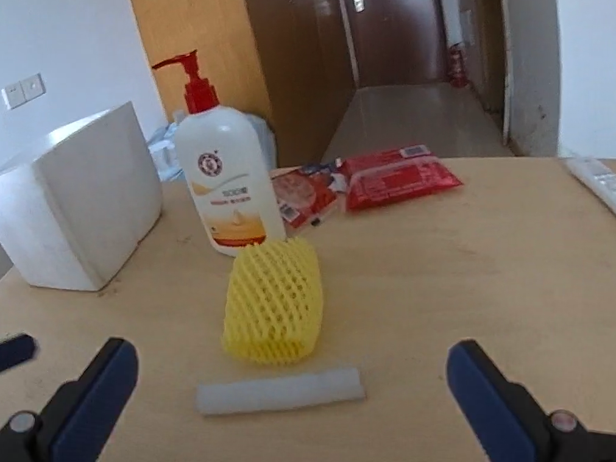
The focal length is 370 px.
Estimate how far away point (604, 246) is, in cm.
25.1
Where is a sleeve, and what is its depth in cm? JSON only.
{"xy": [273, 306], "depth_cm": 25.6}
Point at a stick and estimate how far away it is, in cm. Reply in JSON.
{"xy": [281, 393], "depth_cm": 21.9}
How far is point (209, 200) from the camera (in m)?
0.332
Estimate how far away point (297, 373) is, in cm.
23.9
